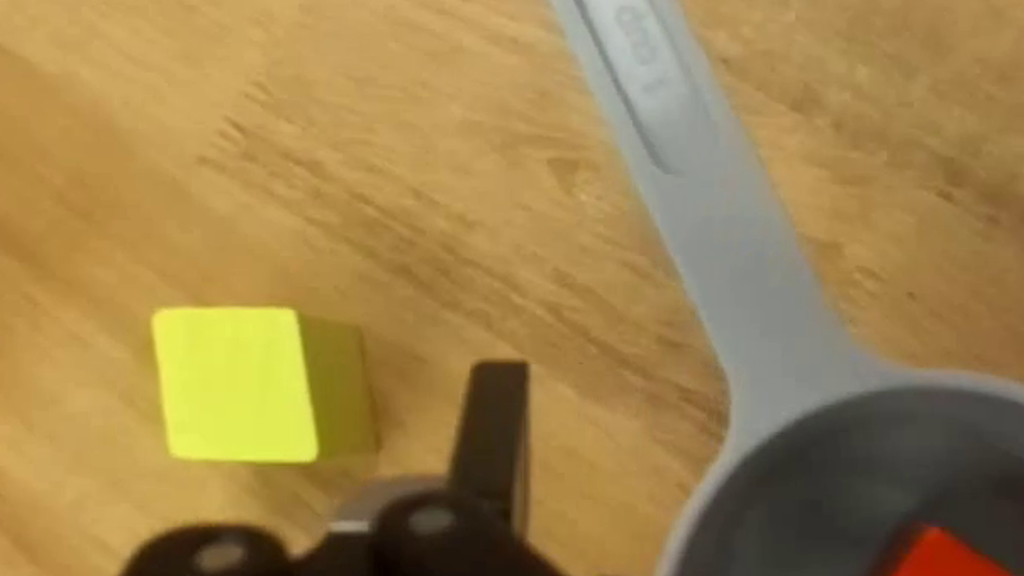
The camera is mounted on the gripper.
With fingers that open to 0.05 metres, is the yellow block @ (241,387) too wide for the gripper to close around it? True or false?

false

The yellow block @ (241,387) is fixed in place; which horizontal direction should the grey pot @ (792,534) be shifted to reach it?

left

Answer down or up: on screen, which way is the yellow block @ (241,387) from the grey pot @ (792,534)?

up

